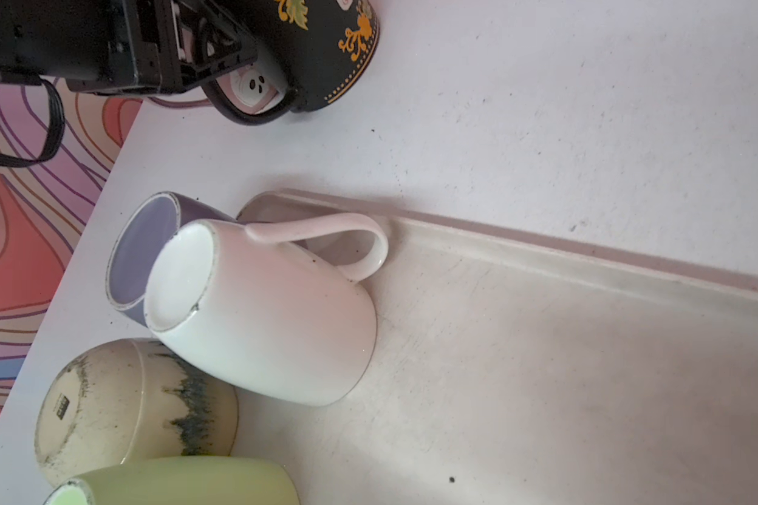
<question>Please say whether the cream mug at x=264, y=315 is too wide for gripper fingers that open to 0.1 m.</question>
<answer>no</answer>
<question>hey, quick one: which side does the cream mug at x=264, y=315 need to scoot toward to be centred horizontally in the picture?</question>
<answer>right</answer>
